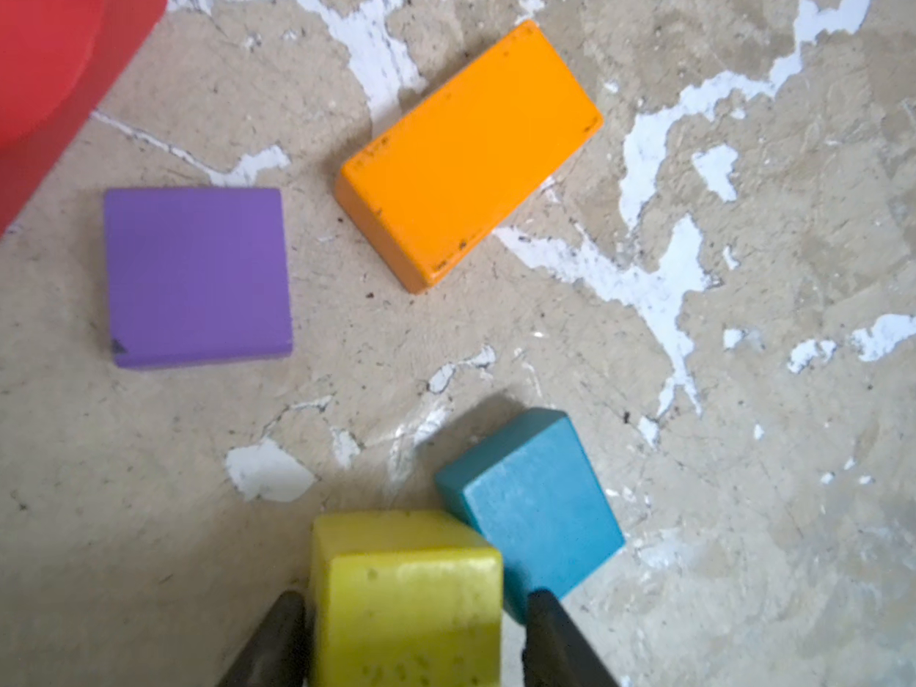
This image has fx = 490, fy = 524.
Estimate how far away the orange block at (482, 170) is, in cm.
10.0
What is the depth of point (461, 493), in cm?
9.7
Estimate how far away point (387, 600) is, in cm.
7.8
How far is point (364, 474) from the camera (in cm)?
10.7
